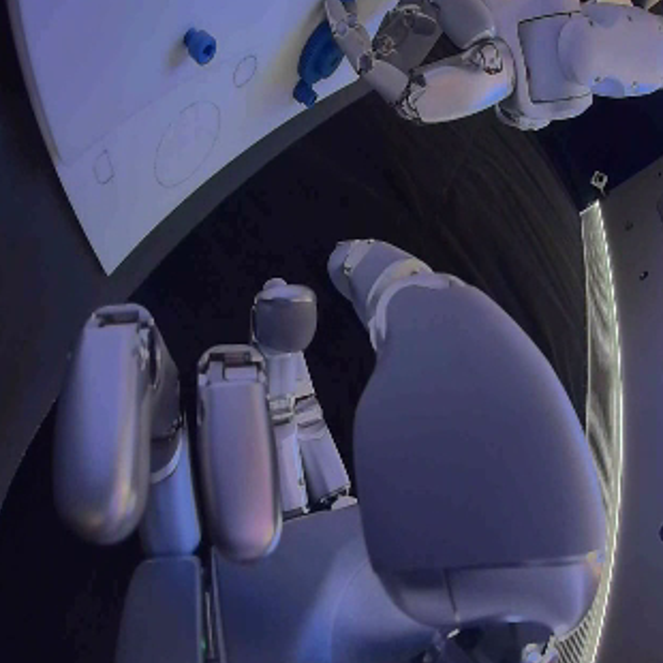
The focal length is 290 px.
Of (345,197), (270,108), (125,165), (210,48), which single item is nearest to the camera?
(210,48)

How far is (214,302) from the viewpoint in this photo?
0.335 metres

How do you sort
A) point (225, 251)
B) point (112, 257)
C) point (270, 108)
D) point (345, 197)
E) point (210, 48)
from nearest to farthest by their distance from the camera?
1. point (210, 48)
2. point (112, 257)
3. point (270, 108)
4. point (225, 251)
5. point (345, 197)

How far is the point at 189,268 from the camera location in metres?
0.314

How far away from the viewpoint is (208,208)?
32.2 cm

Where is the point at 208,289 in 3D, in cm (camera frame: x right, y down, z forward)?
(-14.8, -4.0, 33.0)

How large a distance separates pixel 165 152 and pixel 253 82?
0.284ft

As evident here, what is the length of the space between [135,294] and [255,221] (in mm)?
170

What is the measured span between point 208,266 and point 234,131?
5.45 inches

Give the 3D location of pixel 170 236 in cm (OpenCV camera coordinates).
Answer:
(-17.9, -8.4, 28.7)

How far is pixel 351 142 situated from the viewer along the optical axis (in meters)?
0.487

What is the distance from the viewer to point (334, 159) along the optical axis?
1.516 feet

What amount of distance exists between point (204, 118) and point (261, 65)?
2.33 inches

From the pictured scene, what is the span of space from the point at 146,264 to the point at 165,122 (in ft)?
0.504

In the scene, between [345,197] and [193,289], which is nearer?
[193,289]

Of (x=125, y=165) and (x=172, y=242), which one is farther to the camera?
(x=172, y=242)

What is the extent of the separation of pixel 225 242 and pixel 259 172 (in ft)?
0.324

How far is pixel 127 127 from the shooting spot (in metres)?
0.128

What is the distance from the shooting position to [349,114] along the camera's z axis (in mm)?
486

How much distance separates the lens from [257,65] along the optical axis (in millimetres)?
190

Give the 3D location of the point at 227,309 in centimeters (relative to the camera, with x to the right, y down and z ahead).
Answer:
(-12.8, -2.2, 34.5)

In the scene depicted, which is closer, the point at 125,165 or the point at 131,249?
the point at 125,165

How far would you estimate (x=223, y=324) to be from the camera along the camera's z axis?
340mm
